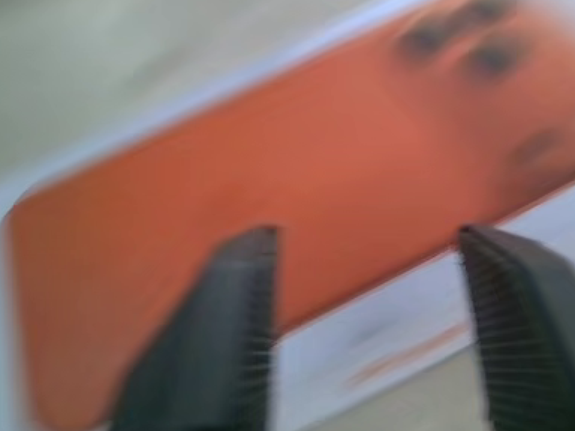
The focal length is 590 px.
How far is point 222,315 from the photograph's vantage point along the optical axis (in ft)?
0.23

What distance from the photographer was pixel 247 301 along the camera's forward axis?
0.07 metres

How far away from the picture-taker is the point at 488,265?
0.09 m

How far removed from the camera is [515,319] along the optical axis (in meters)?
0.07

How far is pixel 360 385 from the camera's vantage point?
5.29 inches
